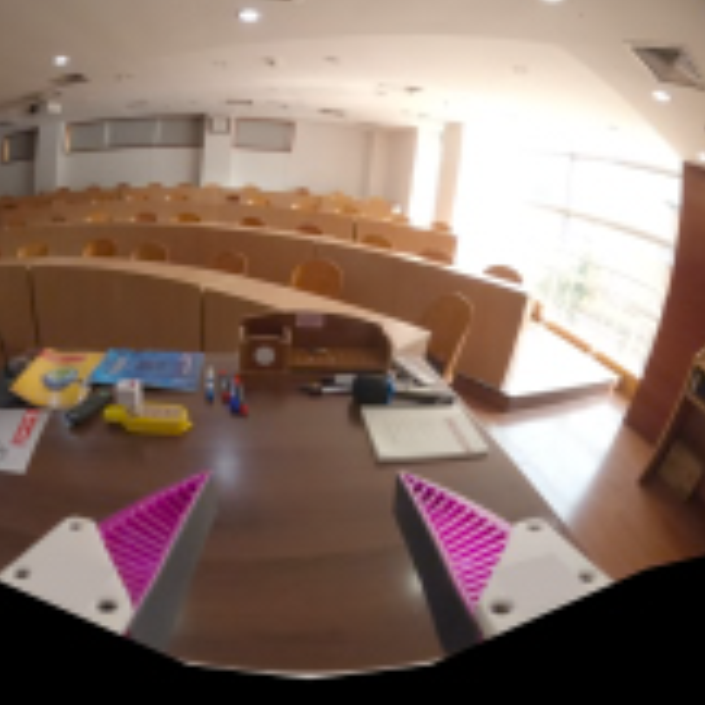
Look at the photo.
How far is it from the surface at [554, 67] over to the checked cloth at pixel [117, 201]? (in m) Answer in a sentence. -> I don't see a checked cloth.
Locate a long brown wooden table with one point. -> [293, 502]
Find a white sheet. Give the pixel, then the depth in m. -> [424, 428], 0.84 meters
